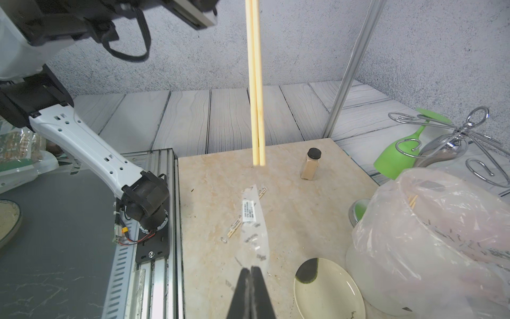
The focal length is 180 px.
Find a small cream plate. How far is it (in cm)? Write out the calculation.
Location: (330, 297)
Endpoints: (293, 288), (358, 288)
Size in pixels = 358 − 293 = 65 px
True size ≈ 14.6 cm
Depth = focal length × true size ÷ size in pixels = 180 × 14.6 ÷ 65 = 40.4 cm
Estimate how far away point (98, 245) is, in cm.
41.8
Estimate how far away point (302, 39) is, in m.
0.58
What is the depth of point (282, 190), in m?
0.59
